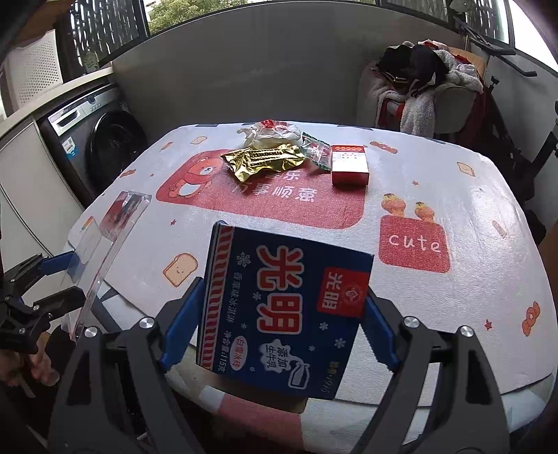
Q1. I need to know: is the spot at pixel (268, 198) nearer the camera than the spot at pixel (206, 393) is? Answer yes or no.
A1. No

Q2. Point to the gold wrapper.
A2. (263, 161)

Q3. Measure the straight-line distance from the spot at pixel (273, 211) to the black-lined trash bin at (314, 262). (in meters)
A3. Can't see any black-lined trash bin

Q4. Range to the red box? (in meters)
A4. 0.304 m

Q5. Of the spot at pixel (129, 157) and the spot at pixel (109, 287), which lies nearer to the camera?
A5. The spot at pixel (109, 287)

